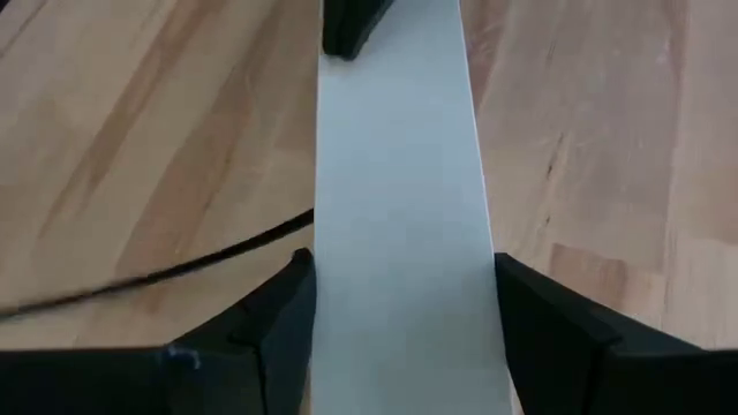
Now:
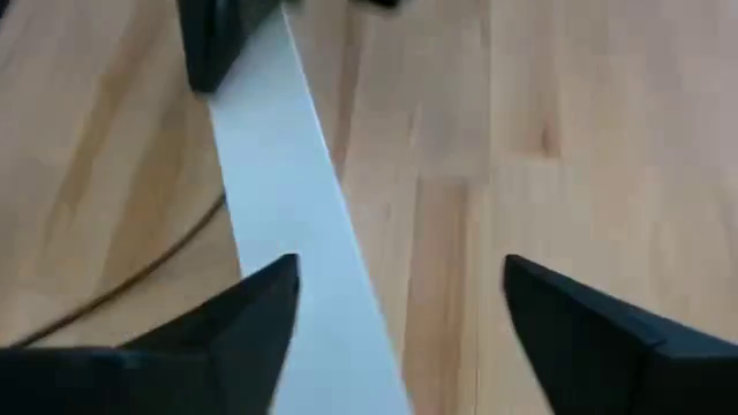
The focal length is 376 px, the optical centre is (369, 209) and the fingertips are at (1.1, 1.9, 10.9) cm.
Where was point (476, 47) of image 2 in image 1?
[663, 67]
